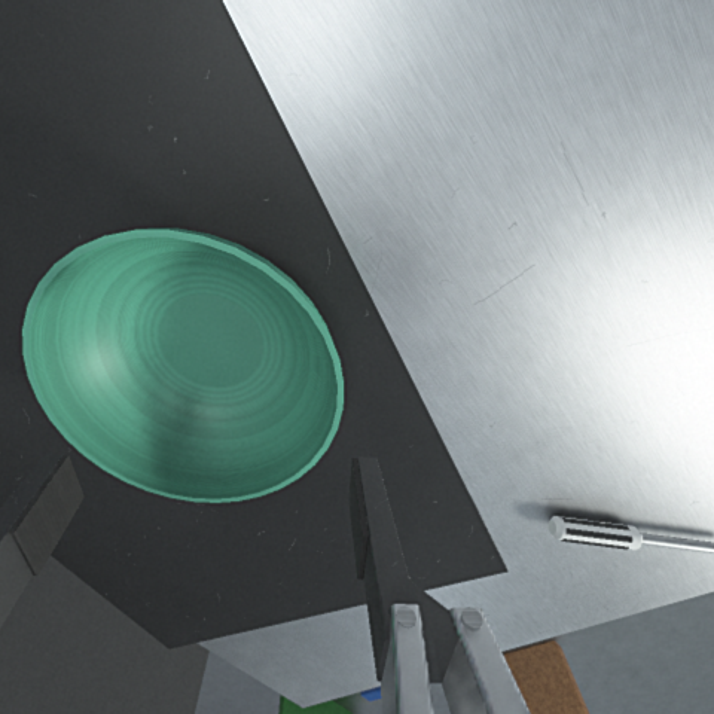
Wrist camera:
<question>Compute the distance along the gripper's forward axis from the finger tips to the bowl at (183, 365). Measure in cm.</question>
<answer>11.2 cm.</answer>
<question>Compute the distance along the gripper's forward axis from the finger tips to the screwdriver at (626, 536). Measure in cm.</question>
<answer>8.5 cm.</answer>
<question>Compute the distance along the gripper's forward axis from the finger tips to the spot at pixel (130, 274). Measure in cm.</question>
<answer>9.9 cm.</answer>
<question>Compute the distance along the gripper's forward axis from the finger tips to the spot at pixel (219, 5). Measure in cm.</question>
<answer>11.4 cm.</answer>
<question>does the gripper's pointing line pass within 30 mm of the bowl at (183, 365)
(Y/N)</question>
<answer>N.</answer>
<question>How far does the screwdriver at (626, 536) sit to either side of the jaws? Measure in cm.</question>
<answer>Right 26.1 cm.</answer>
